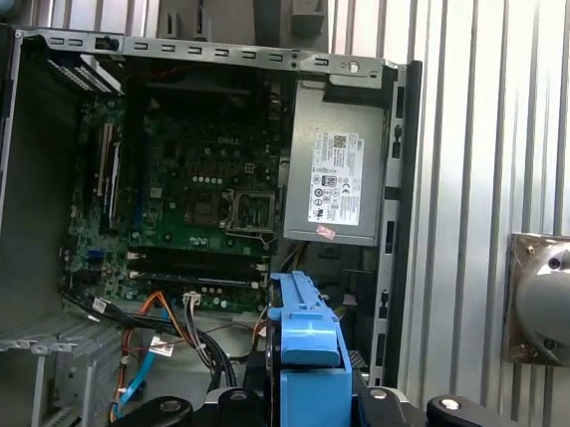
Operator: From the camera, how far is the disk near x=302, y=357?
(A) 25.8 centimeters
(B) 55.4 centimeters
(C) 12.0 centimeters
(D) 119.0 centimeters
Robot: (C) 12.0 centimeters
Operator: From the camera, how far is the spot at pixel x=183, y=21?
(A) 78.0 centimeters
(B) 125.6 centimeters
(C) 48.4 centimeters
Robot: (C) 48.4 centimeters
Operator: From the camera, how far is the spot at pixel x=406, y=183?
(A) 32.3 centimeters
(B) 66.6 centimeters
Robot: (A) 32.3 centimeters
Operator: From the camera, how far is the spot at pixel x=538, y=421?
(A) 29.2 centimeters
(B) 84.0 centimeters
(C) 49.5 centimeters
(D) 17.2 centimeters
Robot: (C) 49.5 centimeters
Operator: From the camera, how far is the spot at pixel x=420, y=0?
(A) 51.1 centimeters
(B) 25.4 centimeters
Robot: (A) 51.1 centimeters
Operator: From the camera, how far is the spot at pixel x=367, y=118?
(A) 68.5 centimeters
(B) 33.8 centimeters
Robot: (B) 33.8 centimeters
